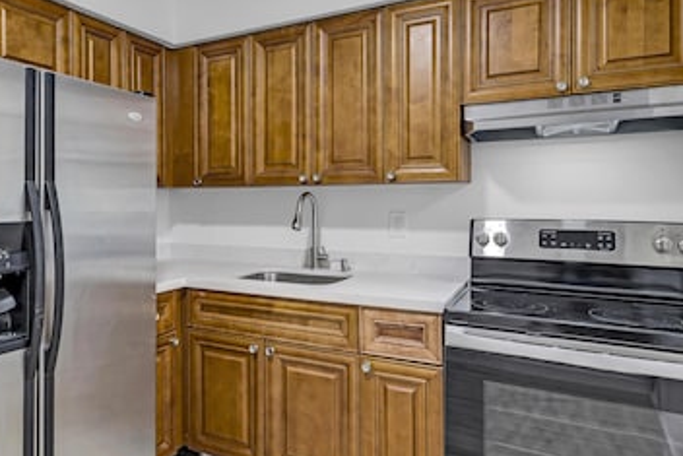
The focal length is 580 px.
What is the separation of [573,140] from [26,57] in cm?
231

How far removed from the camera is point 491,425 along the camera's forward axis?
6.62 feet

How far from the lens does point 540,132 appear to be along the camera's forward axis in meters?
2.44

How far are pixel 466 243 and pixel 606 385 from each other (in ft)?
3.34

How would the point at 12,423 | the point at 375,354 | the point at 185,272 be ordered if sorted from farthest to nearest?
the point at 185,272, the point at 375,354, the point at 12,423

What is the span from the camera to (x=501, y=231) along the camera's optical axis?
103 inches

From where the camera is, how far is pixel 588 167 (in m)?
2.56

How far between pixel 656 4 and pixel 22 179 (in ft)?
7.30

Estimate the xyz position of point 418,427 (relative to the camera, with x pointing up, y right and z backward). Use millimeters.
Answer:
(-735, 264, -2231)

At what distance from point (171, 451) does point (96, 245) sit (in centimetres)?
121

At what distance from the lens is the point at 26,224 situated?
1602 millimetres

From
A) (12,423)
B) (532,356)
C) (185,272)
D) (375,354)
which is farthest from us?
(185,272)

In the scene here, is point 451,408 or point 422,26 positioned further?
point 422,26

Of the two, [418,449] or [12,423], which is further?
[418,449]

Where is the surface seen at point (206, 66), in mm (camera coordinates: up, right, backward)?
(873, -737, -3004)

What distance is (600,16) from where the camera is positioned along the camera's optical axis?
2268 millimetres

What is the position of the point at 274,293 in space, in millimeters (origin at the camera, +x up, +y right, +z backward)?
(-278, -297, -2448)

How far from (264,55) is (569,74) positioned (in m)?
1.38

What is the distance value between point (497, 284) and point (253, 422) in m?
1.21

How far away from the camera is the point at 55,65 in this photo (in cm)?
234

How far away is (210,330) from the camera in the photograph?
260 cm

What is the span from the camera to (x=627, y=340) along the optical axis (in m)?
1.83

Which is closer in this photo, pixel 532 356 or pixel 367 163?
pixel 532 356
